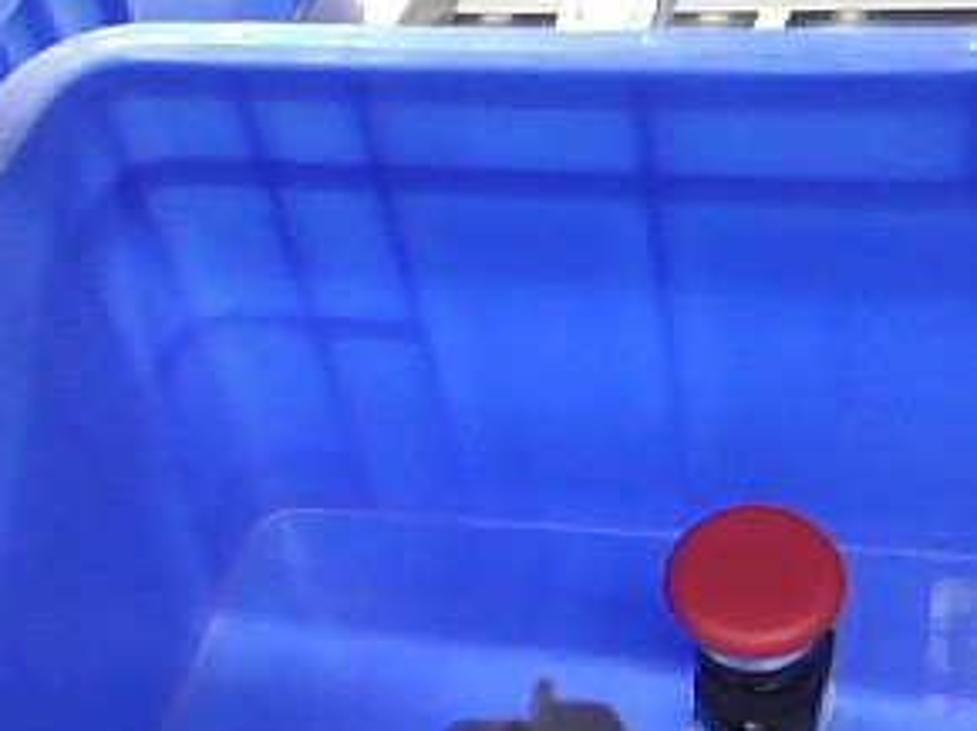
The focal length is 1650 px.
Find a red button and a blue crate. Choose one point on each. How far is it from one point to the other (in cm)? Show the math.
Red button: pixel (756, 577), depth ≈ 35.2 cm
Blue crate: pixel (284, 392), depth ≈ 44.0 cm
Difference across the image ≈ 12.0 cm
Depth difference = 44.0 − 35.2 = 8.8 cm
Distance = √(difference across the image² + depth difference²) = √(12.0² + 8.8²) = 14.9 cm
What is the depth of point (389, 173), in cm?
37.7
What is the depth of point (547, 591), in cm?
44.5
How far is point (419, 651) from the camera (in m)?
0.438
